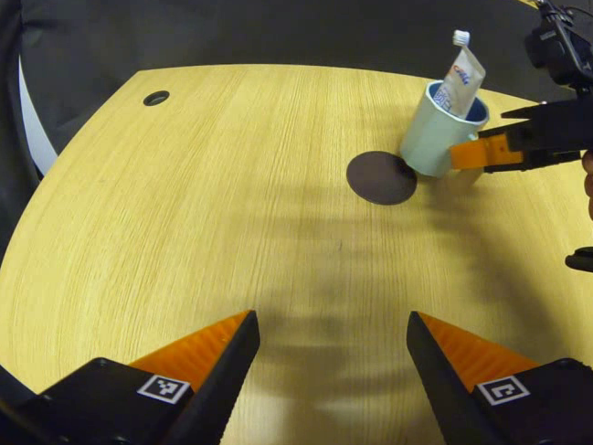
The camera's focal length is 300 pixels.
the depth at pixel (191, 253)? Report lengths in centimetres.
It's roughly 28.5 cm from the lens.
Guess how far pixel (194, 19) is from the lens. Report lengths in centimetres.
Depth: 42.9 cm.
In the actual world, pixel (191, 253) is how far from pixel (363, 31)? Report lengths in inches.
Close to 20.7 in.
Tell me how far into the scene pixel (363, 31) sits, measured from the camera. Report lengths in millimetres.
It's 436 mm away.
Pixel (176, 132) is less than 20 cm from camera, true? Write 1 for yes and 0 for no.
0
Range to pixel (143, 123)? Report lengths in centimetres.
Looks like 40.6 cm.
